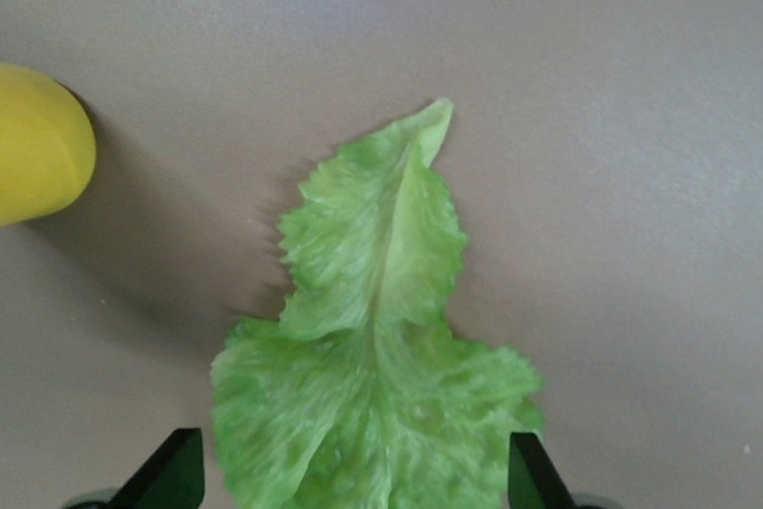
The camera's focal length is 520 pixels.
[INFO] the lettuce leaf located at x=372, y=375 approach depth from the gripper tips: 0.020 m.
